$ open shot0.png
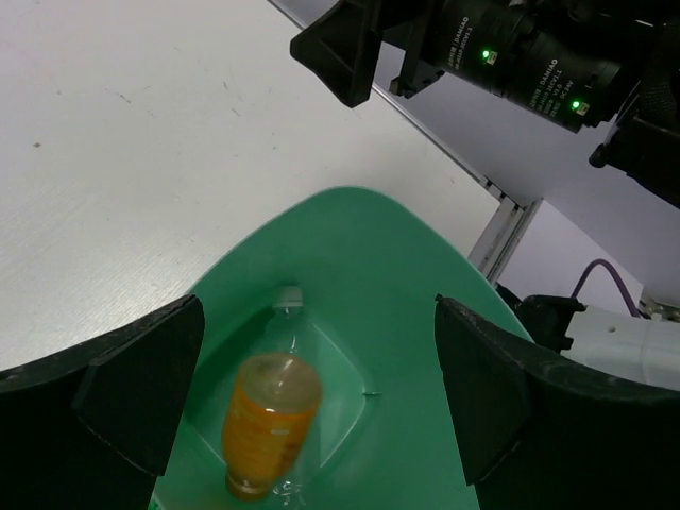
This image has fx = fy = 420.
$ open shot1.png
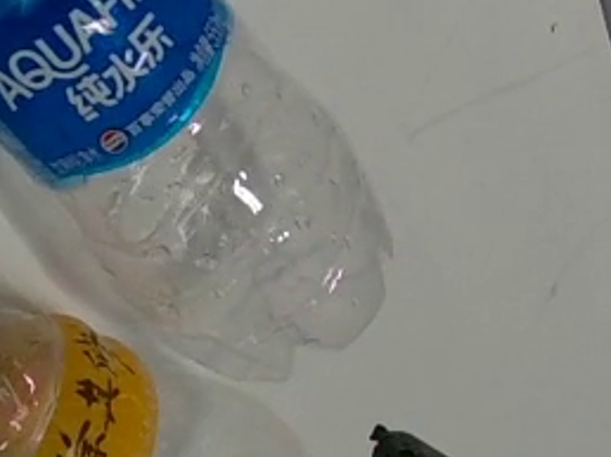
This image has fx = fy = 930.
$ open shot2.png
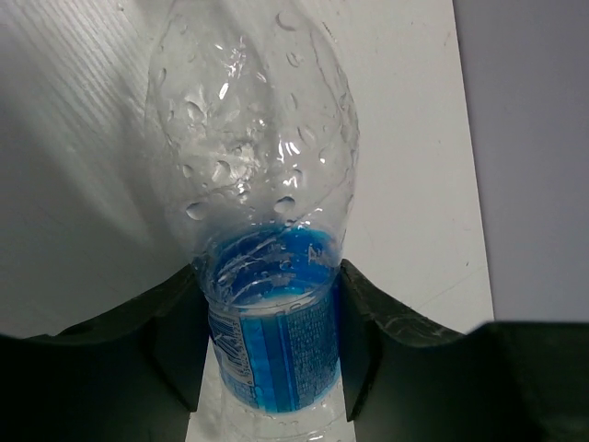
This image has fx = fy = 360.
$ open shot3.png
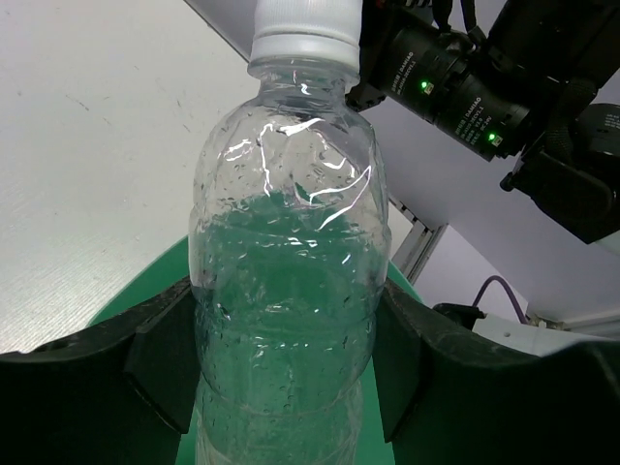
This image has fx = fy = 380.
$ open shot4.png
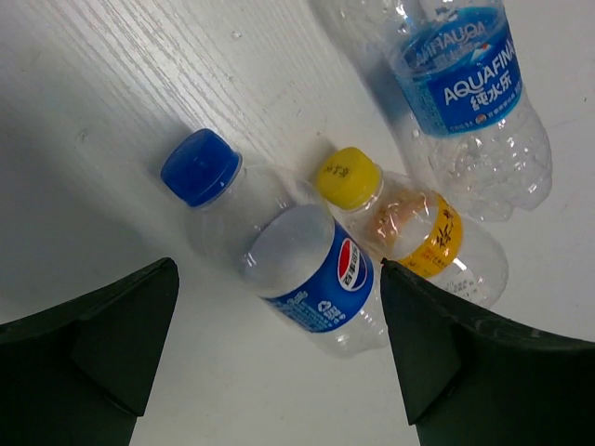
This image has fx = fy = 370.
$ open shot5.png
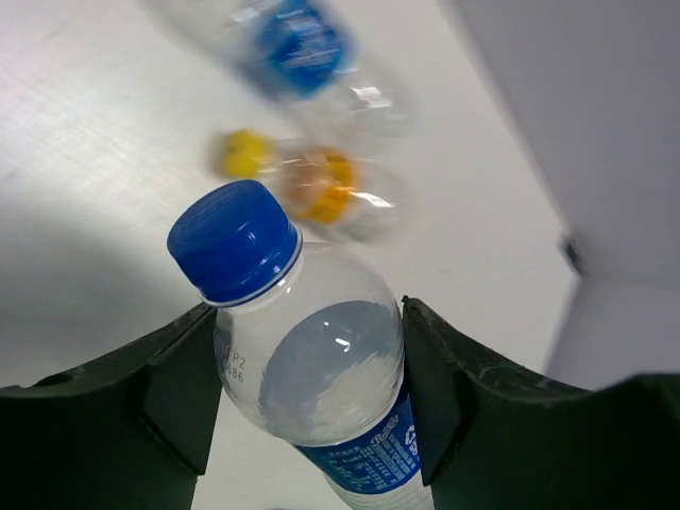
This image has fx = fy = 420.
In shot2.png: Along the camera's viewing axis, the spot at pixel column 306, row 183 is 12 cm out.
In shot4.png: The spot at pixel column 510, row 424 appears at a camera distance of 6 cm.
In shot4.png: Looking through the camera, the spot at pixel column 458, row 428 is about 8 cm away.
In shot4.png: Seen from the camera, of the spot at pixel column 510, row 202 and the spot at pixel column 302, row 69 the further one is the spot at pixel column 510, row 202.
